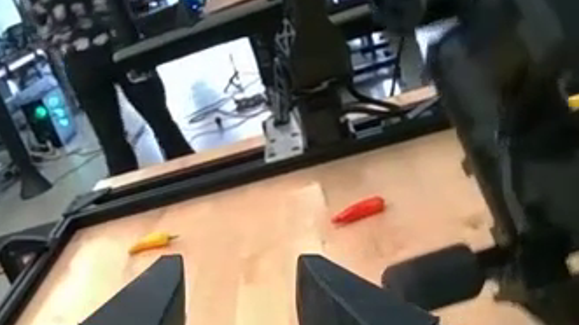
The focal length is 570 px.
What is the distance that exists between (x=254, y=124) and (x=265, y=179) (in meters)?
2.799

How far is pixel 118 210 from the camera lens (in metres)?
0.744

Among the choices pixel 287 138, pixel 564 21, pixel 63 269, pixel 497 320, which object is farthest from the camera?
pixel 287 138

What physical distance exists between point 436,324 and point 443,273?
0.215 m

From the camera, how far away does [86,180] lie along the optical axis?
357.4 centimetres

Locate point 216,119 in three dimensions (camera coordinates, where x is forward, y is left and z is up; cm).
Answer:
(376.8, 50.0, 28.3)

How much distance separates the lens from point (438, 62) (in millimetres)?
327

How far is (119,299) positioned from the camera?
79mm

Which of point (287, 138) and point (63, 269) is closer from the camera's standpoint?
point (63, 269)

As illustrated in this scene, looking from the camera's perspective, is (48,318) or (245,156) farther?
(245,156)

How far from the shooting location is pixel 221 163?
78.4cm

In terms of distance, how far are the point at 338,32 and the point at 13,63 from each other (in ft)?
14.347

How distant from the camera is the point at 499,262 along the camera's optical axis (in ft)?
1.017

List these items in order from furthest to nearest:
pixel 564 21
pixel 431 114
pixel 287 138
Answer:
1. pixel 287 138
2. pixel 431 114
3. pixel 564 21

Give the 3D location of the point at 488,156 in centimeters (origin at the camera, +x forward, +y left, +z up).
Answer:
(30.9, -9.9, 0.3)

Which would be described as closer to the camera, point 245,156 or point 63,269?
point 63,269

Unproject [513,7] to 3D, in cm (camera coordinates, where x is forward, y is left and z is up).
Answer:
(25.6, -9.1, 6.4)

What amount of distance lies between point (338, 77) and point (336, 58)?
3.0 centimetres

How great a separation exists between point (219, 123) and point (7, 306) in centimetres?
316.9

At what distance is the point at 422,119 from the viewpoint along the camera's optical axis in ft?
2.335

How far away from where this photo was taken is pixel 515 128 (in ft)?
0.967

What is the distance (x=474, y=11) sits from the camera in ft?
0.945

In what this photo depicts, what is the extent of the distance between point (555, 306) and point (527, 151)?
78 mm
